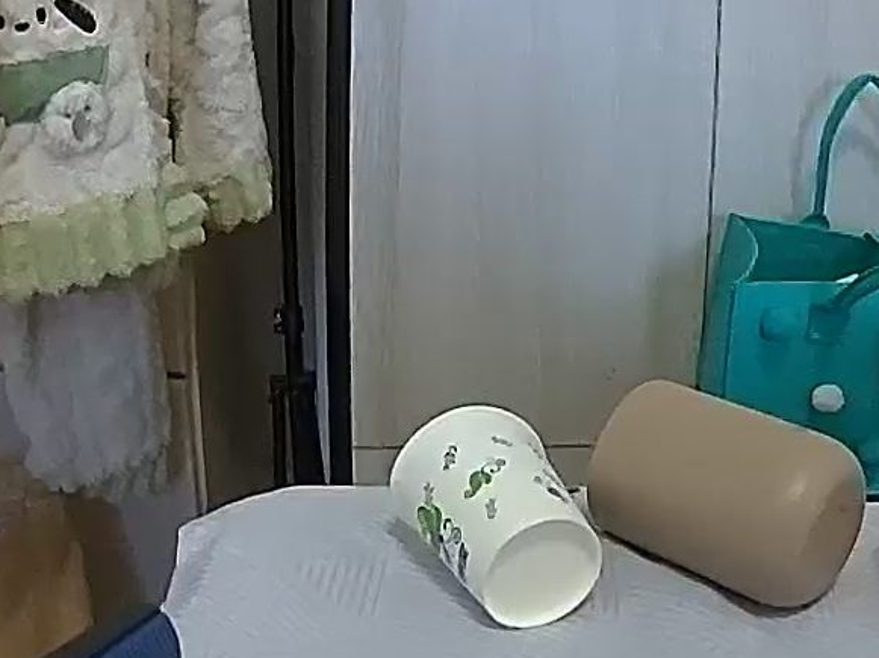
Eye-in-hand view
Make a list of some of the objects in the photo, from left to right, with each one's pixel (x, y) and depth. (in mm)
white paper cup: [475, 484], 449 mm
brown cylindrical container: [767, 510], 449 mm

